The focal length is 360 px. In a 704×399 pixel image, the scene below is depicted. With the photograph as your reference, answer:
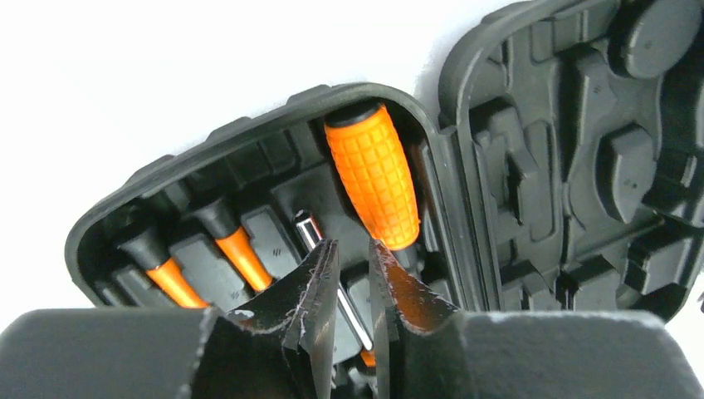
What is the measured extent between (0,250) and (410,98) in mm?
179

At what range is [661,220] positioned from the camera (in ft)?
0.736

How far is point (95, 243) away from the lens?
0.433 feet

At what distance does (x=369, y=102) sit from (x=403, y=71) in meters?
0.037

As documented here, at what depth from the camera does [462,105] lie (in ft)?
0.445

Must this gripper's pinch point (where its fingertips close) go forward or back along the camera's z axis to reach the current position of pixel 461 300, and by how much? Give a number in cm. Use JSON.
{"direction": "forward", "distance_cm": 4.3}

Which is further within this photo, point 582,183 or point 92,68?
point 582,183

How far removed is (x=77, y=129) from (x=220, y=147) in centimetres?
6.0

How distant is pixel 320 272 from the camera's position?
0.104m

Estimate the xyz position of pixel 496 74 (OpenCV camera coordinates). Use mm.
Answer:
(62, -57, 159)

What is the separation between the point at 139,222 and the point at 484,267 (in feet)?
0.521

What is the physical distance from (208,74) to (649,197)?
24.6 cm

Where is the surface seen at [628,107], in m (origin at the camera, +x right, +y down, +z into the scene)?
(0.136, -0.048, 0.178)

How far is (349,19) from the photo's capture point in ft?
0.467

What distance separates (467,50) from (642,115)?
118 millimetres

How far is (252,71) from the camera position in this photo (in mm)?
142

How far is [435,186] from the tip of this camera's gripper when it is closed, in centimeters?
4.3

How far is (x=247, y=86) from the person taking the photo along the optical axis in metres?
0.144

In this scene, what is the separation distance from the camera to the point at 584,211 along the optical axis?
21.2 cm

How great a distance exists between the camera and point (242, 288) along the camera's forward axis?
0.156m

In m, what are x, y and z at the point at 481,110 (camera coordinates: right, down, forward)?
(0.055, -0.041, 0.159)

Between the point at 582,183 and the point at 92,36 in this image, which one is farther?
the point at 582,183

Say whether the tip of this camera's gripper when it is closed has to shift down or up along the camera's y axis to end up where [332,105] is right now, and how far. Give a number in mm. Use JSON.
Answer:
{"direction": "up", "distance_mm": 53}

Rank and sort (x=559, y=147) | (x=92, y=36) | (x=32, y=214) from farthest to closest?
1. (x=559, y=147)
2. (x=32, y=214)
3. (x=92, y=36)

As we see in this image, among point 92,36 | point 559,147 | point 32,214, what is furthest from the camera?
point 559,147

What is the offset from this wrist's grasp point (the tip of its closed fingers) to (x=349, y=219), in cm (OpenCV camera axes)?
(-0.2, -1.1, 1.2)

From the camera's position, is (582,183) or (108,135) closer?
(108,135)
